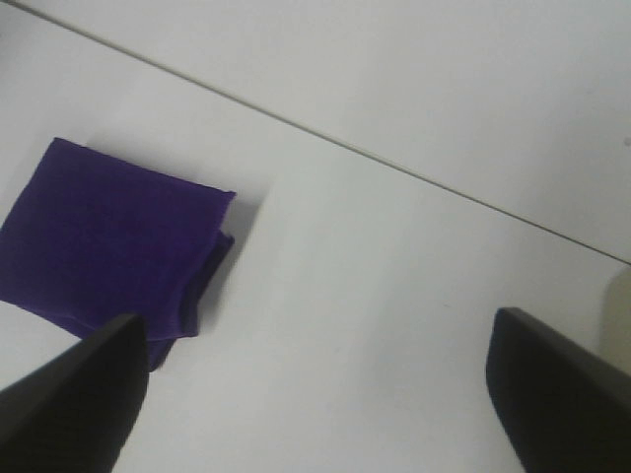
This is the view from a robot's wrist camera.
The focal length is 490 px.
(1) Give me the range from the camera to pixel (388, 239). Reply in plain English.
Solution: It's about 37.3 cm away.
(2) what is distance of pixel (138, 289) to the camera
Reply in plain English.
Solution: Looks like 34.5 cm.
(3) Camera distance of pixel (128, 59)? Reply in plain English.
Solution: 41.2 cm or so.
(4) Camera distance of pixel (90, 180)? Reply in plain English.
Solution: Maybe 36.3 cm.
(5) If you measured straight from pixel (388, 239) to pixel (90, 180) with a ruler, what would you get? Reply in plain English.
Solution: I'd say 22.5 cm.
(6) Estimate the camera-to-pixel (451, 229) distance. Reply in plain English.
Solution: That's 37.3 cm.
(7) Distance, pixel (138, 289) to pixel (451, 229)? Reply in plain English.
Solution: Straight line: 23.1 cm.
